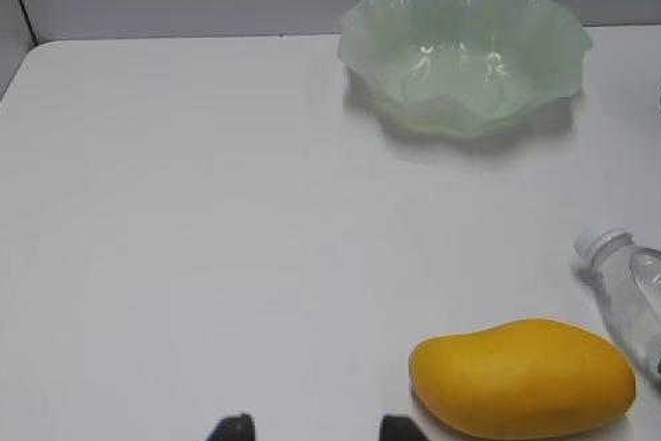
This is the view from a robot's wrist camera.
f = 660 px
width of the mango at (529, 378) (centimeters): 6
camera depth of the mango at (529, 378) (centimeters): 34
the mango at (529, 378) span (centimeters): 11
